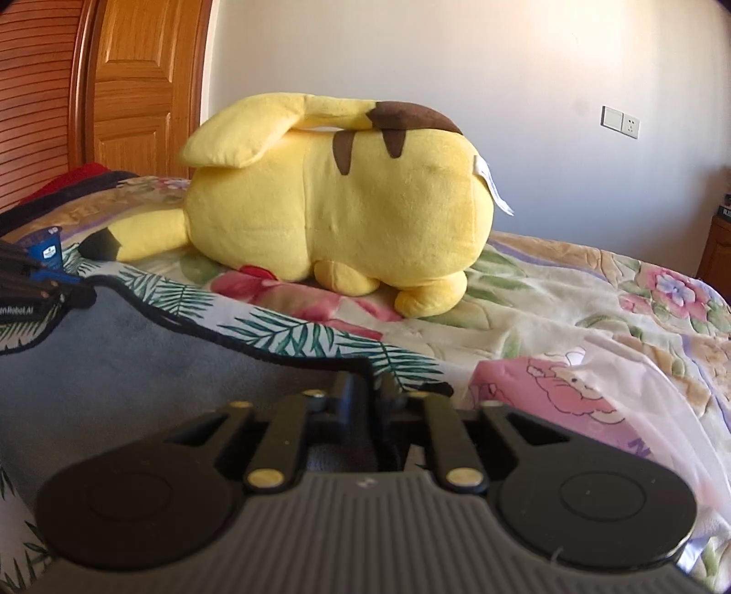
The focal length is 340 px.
am i right that point (442, 209) is further from camera than point (272, 492) Yes.
In terms of distance from the camera, does point (218, 67) exceed point (388, 40)? Yes.
Depth to point (550, 247), please. Give it in cm. Point (550, 247) sits about 50.9 cm away.
What's the z-distance of point (558, 68) from the camera in cm? It's 86.6 cm away.
What's the spatial distance between point (550, 247) and point (558, 68) in cm? Just about 91.9 cm.
